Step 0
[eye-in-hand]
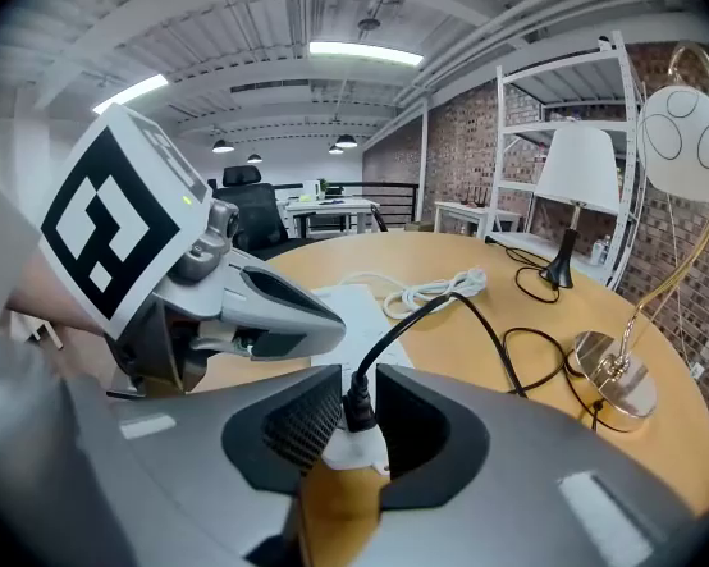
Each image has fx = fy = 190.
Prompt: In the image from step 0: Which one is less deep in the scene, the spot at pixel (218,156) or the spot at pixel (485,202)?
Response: the spot at pixel (485,202)

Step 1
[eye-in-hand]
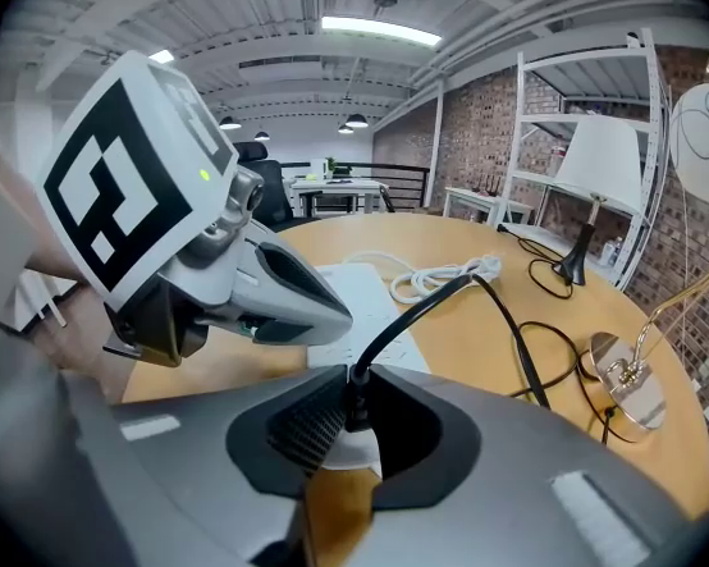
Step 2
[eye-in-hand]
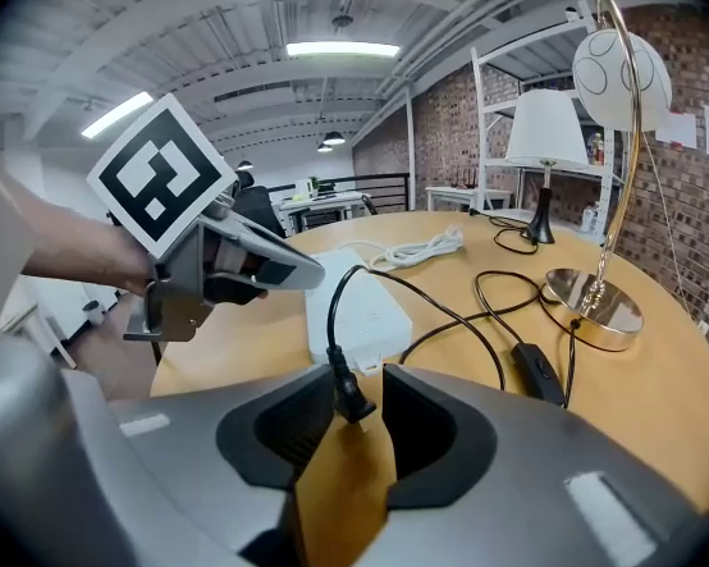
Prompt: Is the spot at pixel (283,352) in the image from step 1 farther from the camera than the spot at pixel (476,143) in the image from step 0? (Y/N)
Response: N

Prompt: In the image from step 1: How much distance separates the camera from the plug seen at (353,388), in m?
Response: 0.10m

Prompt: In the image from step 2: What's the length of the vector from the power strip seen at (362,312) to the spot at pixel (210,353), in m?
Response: 0.18m

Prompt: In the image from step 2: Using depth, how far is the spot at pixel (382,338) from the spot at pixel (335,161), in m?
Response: 6.28m

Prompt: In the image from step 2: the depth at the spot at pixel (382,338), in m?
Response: 0.15m

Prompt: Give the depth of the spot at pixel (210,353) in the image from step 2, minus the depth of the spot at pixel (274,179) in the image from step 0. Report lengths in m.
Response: -4.57m

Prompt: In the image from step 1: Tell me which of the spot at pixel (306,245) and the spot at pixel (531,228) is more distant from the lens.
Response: the spot at pixel (531,228)

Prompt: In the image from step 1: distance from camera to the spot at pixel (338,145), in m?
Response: 4.66m

